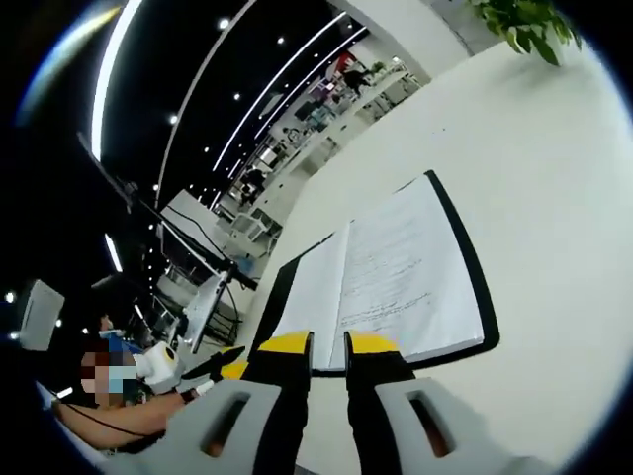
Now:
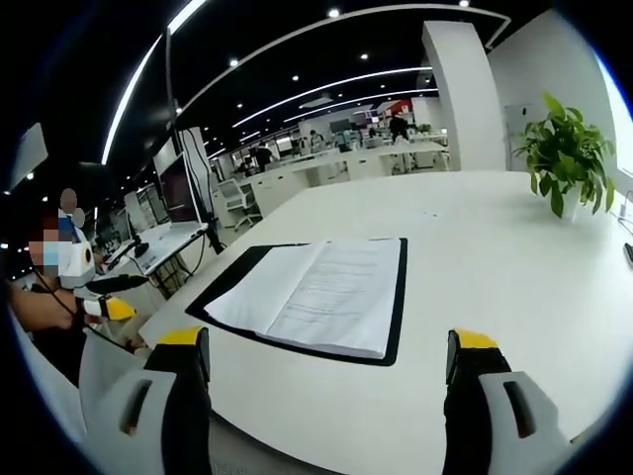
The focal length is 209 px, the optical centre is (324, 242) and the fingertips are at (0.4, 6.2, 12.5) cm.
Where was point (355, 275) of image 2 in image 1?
[400, 244]
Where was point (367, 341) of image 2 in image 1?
[457, 329]
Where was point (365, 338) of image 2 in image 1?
[454, 326]
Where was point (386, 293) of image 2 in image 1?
[448, 247]
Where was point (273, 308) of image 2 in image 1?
[326, 330]
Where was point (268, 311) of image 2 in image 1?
[323, 336]
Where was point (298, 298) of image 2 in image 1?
[347, 307]
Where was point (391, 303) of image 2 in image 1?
[460, 258]
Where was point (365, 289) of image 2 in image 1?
[421, 256]
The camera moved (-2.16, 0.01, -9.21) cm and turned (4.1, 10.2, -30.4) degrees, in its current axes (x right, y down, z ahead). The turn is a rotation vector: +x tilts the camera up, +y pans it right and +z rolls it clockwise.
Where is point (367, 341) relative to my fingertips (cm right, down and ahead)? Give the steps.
In image 1: (457, 329)
Lens distortion: too large to triangulate
Depth by eye ≈ 24.5 cm
Right of the camera ≈ 5.5 cm
Down from the camera ≈ 12.8 cm
From the fingertips = (right, down, depth) - fingertips = (5.5, 12.8, 24.5) - (0.4, 6.2, 12.5) = (5.1, 6.6, 12.0) cm
Between the fingers? no
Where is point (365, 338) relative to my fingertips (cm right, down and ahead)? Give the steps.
In image 1: (454, 326)
Lens distortion: too large to triangulate
Depth by eye ≈ 24.8 cm
Right of the camera ≈ 5.3 cm
Down from the camera ≈ 12.6 cm
From the fingertips = (right, down, depth) - fingertips = (5.3, 12.6, 24.8) - (0.4, 6.2, 12.5) = (4.9, 6.4, 12.3) cm
Between the fingers? no
